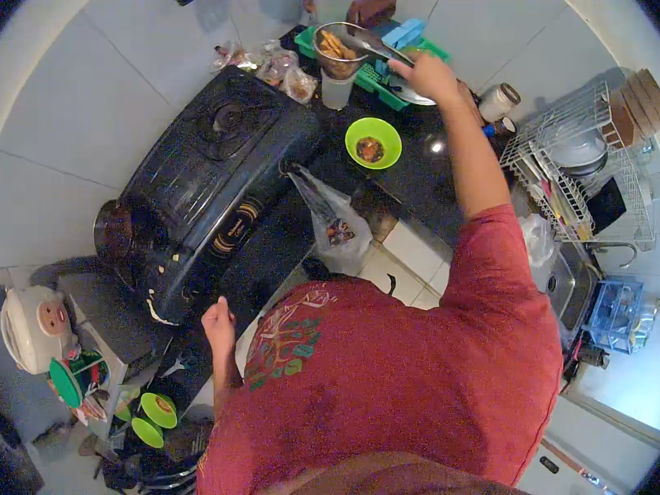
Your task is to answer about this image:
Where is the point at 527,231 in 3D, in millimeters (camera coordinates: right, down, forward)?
(646, -51, 644)

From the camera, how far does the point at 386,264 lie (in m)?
1.568

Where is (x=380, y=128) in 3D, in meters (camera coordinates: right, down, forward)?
(0.147, -0.341, 0.665)

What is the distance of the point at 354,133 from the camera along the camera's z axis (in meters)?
0.669

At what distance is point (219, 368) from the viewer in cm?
42.8

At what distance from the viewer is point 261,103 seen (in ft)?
1.980

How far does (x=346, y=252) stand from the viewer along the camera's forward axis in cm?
73.2

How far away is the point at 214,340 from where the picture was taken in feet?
1.455

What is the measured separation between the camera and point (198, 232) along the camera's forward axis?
56.1 centimetres

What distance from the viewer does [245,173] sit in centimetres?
58.6

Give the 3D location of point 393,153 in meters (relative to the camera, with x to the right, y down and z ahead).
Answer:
(0.181, -0.266, 0.672)

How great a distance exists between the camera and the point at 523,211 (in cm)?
69.3
